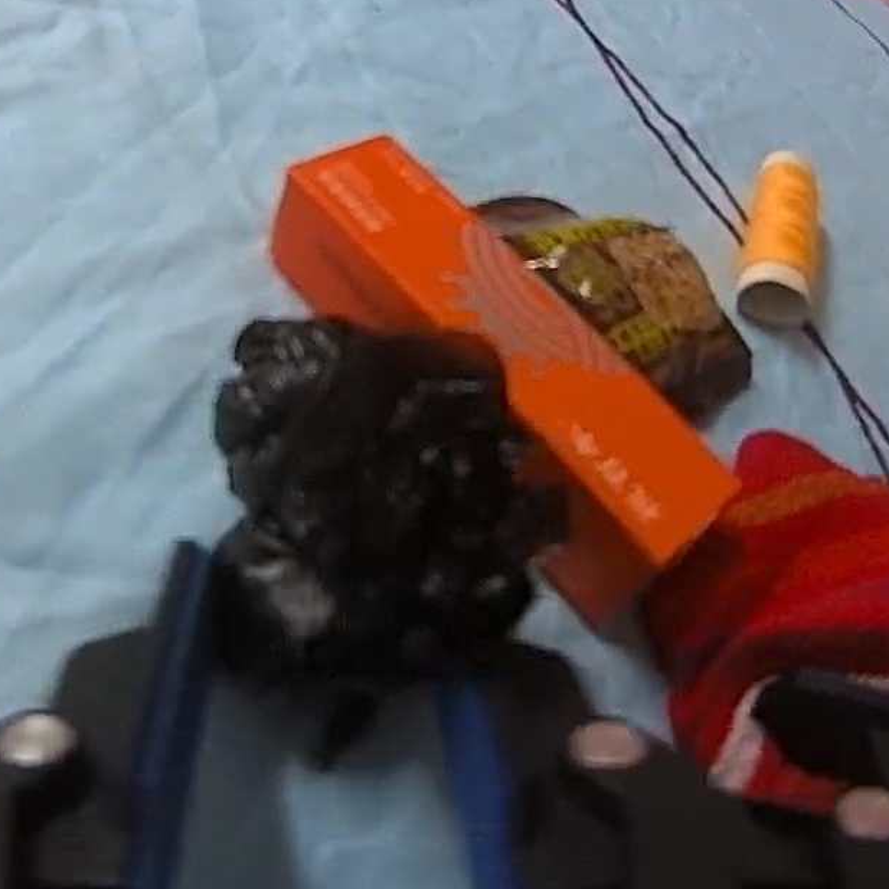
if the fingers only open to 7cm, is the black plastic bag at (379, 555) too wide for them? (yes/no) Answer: no
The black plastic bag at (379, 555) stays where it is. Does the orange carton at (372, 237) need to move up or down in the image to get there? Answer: down
